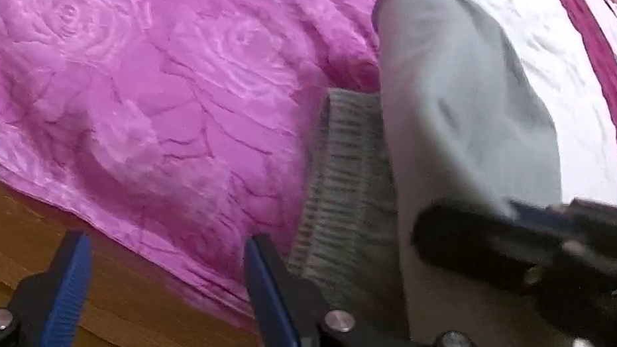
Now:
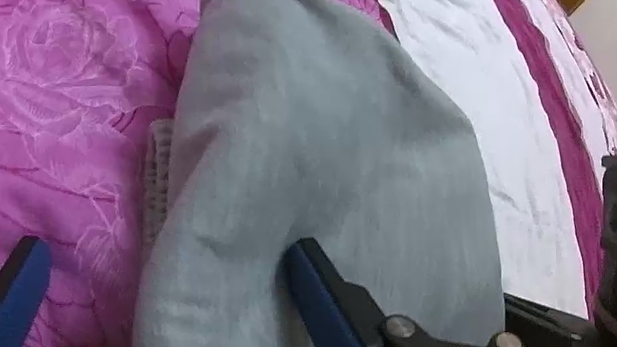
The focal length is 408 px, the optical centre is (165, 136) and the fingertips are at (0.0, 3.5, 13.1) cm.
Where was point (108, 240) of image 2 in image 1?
[290, 156]
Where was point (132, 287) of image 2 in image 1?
[303, 189]
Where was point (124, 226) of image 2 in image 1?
[298, 152]
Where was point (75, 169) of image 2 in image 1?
[268, 116]
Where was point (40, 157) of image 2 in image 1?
[245, 106]
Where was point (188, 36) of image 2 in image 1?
[340, 45]
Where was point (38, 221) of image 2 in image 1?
[246, 138]
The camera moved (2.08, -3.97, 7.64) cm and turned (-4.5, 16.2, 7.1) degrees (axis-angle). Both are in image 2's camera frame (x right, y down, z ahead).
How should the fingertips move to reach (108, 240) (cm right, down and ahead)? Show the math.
In image 1: (290, 156)
Lens distortion: small
Without the rotation = (290, 156) rotated by (4.5, -16.2, -7.1) degrees = (171, 116)
Parallax in y = 116 - 240 = -124 px
Pixels from centre = 116 - 136 = -20 px
Depth = (focal length * move down - pixels from centre * move ahead) / parallax = (408 * (-3.97) - (-20) * 7.64) / (-124) = (-1619.76 - (-152.8)) / (-124) = -1466.96 / (-124) = 11.8 cm
Right of the camera = (x - centre x) * depth / focal length = (108 - 165) * 11.8 / 408 = -1.6 cm
Down from the camera = (y - centre y) * depth / focal length = (240 - 136) * 11.8 / 408 = 3.0 cm
From the fingertips = (right, down, depth) - fingertips = (-1.6, 3.0, 11.8) - (0.0, 3.5, 13.1) = (-1.6, -0.5, -1.3) cm
Would closing now pinch that exact spot? yes
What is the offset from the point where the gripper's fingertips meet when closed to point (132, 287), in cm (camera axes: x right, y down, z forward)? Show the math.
In image 1: (303, 189)
Lens distortion: small
Without the rotation = (303, 189) rotated by (4.5, -16.2, -7.1) degrees = (186, 145)
Parallax in y = 145 - 287 = -142 px
Pixels from centre = 145 - 136 = 9 px
Depth = (focal length * move down - pixels from centre * move ahead) / parallax = (408 * (-3.97) - 9 * 7.64) / (-142) = (-1619.76 - 68.76) / (-142) = -1688.52 / (-142) = 11.9 cm
Right of the camera ≈ -1.0 cm
Down from the camera ≈ 4.6 cm
From the fingertips = (right, down, depth) - fingertips = (-1.0, 4.6, 11.9) - (0.0, 3.5, 13.1) = (-1.0, 1.1, -1.2) cm
Would closing now pinch that exact spot? yes
